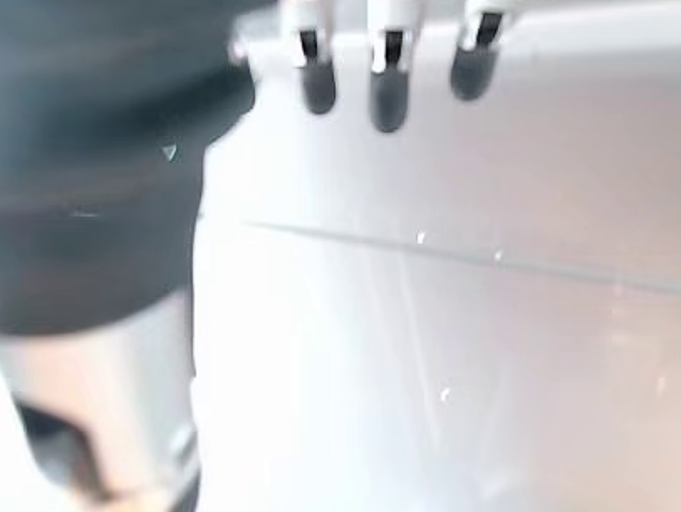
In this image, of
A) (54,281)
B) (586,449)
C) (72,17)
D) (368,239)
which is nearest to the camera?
(72,17)

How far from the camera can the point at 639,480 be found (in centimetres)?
40.0

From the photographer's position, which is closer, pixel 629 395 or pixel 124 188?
pixel 124 188

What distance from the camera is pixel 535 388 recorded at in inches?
18.34

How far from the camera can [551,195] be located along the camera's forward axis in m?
0.598

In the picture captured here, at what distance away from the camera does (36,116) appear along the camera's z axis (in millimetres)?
74

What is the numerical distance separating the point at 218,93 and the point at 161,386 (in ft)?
0.231

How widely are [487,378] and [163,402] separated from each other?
0.407 meters

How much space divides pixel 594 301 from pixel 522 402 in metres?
0.120

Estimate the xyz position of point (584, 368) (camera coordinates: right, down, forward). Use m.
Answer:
(0.207, 0.095, 0.463)

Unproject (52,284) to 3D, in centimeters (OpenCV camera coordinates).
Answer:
(-5.0, 0.5, 9.1)

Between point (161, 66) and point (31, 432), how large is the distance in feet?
0.298

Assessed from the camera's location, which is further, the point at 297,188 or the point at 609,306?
the point at 297,188

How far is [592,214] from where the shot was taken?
22.21 inches

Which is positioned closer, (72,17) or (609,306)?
(72,17)

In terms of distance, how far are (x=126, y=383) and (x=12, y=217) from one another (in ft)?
0.155

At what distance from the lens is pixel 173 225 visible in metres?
0.097

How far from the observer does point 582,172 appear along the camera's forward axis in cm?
60.5

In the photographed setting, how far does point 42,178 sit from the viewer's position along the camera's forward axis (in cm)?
7.9

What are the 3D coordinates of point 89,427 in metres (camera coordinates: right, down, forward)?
(-0.056, 0.038, 0.117)

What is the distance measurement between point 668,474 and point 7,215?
0.456 m

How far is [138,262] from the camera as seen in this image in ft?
0.314

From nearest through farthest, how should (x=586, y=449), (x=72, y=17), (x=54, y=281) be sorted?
1. (x=72, y=17)
2. (x=54, y=281)
3. (x=586, y=449)
